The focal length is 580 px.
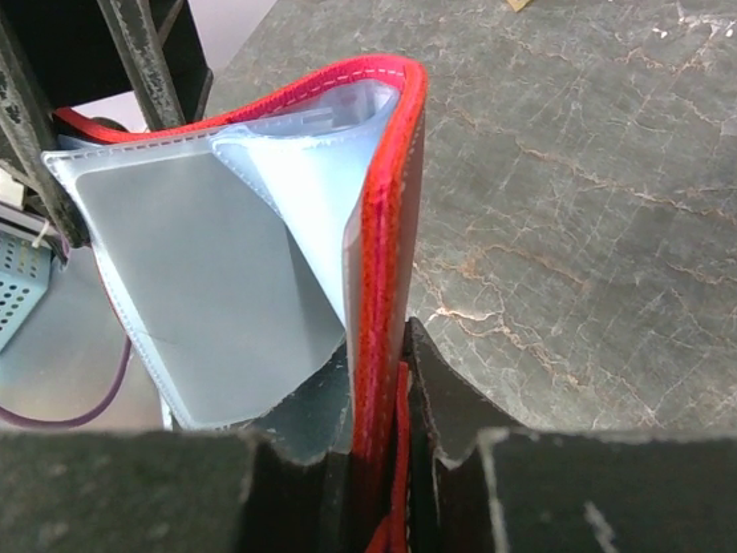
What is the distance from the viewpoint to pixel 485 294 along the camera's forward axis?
29.4 cm

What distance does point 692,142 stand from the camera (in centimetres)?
24.6

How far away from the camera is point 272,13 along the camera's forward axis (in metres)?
0.63

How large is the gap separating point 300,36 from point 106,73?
42.3 centimetres

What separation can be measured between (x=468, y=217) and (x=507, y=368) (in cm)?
9.4

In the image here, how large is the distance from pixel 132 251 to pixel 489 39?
12.44 inches

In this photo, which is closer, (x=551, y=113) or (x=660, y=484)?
(x=660, y=484)

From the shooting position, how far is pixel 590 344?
0.24 meters

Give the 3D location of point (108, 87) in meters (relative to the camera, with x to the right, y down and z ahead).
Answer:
(-0.079, -0.057, 0.175)

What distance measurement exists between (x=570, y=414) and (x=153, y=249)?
0.19 meters

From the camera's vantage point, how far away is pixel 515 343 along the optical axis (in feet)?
0.89

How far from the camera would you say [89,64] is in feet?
0.56

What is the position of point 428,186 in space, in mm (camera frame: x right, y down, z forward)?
(37, -55, 353)

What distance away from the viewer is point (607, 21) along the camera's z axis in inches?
11.90

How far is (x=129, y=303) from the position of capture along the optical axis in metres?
0.12

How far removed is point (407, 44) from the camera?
0.43 m

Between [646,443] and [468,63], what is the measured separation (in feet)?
1.22

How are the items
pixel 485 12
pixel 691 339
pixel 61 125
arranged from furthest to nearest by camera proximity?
pixel 485 12, pixel 691 339, pixel 61 125

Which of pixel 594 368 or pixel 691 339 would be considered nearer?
pixel 691 339

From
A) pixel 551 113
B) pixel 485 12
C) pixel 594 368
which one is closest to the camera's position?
pixel 594 368

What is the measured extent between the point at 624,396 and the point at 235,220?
181 mm

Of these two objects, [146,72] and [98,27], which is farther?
[98,27]

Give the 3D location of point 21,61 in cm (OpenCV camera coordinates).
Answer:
(-7.0, -4.3, 11.7)
